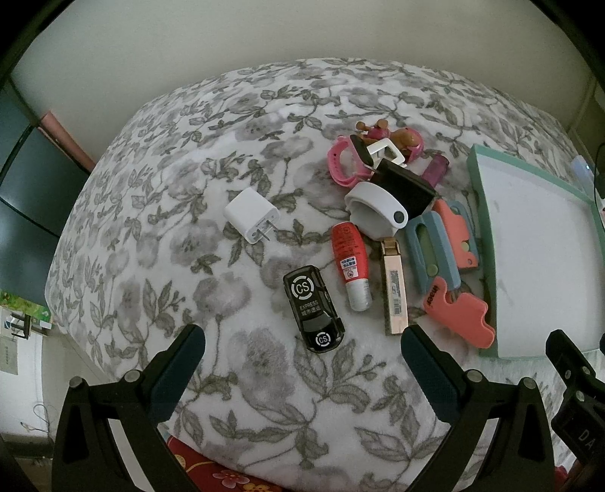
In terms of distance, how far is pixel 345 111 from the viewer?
27.5 cm

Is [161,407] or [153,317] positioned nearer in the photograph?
[161,407]

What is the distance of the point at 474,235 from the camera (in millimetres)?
185

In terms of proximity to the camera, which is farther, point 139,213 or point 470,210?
point 139,213

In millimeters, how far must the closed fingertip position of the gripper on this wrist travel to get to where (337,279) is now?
78

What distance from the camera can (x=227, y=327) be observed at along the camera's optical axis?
0.201m

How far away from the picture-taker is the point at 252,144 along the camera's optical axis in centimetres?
28.4

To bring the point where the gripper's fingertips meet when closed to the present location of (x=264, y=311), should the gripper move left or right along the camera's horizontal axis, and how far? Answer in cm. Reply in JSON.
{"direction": "left", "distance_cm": 3.3}

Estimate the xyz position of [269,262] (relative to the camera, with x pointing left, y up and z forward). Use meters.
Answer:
(0.030, -0.002, 0.217)

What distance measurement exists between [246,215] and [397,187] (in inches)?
5.34

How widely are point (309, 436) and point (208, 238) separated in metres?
0.222

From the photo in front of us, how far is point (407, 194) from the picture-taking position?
0.567ft

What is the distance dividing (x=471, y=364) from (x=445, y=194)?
171 millimetres

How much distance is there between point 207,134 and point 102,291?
0.302m

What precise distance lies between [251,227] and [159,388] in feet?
0.536

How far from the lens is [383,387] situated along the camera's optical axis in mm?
159

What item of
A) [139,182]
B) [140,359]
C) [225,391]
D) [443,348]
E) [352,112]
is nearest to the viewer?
[443,348]

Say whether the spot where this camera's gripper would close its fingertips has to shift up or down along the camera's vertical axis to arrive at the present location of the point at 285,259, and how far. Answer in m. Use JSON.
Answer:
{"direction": "up", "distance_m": 0.036}

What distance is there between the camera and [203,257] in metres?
0.234

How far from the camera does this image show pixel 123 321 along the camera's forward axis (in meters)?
0.228

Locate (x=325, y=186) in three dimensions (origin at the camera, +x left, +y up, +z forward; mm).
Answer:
(-25, 77, 235)

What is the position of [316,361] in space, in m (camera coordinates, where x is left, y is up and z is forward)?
(-0.012, -0.083, 0.178)

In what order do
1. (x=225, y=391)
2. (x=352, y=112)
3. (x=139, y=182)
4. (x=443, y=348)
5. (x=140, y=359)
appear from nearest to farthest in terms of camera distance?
(x=443, y=348)
(x=225, y=391)
(x=140, y=359)
(x=352, y=112)
(x=139, y=182)

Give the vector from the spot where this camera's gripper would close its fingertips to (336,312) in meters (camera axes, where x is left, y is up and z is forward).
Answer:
(-0.028, -0.007, 0.052)

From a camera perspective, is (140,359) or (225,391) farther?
(140,359)

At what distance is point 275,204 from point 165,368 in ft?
0.649

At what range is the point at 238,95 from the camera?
1.172 ft
